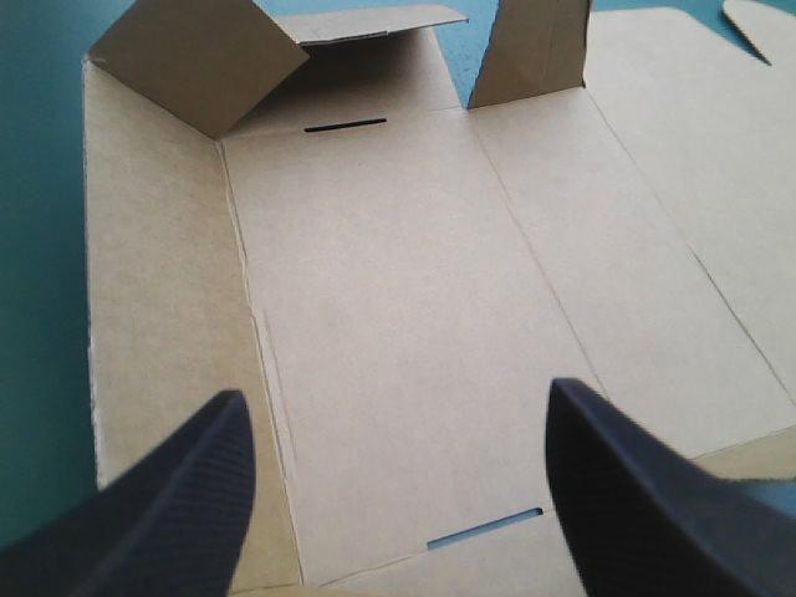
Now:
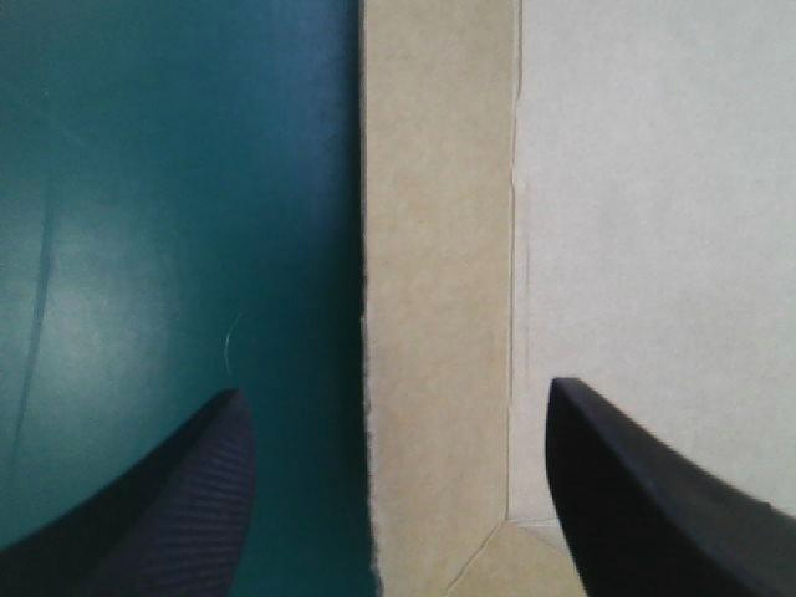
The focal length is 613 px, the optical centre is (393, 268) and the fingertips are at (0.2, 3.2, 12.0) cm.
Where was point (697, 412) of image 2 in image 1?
[445, 444]
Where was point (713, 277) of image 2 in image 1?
[419, 343]
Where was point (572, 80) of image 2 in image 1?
[281, 248]
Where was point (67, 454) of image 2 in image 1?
out of view
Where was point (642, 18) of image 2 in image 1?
[317, 210]
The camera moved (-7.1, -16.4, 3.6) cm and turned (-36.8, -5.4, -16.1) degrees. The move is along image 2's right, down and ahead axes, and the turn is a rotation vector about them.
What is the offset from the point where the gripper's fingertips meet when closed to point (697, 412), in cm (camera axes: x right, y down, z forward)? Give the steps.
In image 1: (445, 444)
Lens distortion: small
Without the rotation = (445, 444) rotated by (36.8, 5.4, 16.1) degrees = (512, 57)
Shift in y = 57 - 412 = -355 px
Pixels from centre = 57 - 268 = -211 px
Depth = (focal length * move down - pixels from centre * move ahead) / shift = (613 * (-16.4) - (-211) * 3.6) / (-355) = (-10053.2 - (-759.6)) / (-355) = -9293.6 / (-355) = 26.2 cm
Right of the camera: about 12.9 cm
Down from the camera: about 6.1 cm
Offset = (right, down, depth) - fingertips = (12.9, 6.1, 26.2) - (0.2, 3.2, 12.0) = (12.7, 2.9, 14.2) cm
If I closed now, would that point be between the fingertips? no
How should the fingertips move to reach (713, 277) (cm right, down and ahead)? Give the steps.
In image 1: (419, 343)
Lens distortion: small
Without the rotation = (419, 343) rotated by (36.8, 5.4, 16.1) degrees = (524, -64)
Shift in y = -64 - 277 = -341 px
Pixels from centre = -64 - 268 = -332 px
Depth = (focal length * move down - pixels from centre * move ahead) / shift = (613 * (-16.4) - (-332) * 3.6) / (-341) = (-10053.2 - (-1195.2)) / (-341) = -8858 / (-341) = 26.0 cm
Right of the camera = (x - centre x) * depth / focal length = (713 - 393) * 26.0 / 613 = 13.6 cm
Down from the camera = (y - centre y) * depth / focal length = (277 - 268) * 26.0 / 613 = 0.4 cm
Offset = (right, down, depth) - fingertips = (13.6, 0.4, 26.0) - (0.2, 3.2, 12.0) = (13.4, -2.8, 14.0) cm
If I closed now, would that point be between the fingertips? no
